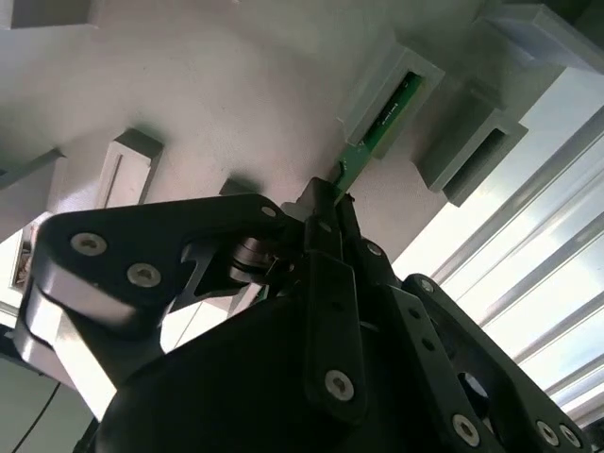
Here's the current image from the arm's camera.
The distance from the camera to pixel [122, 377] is 7cm.
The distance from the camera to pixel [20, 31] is 14cm.
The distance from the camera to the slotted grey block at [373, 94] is 13cm.
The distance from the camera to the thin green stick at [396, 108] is 13cm.
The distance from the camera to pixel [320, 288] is 9cm.
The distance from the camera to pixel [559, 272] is 19cm.
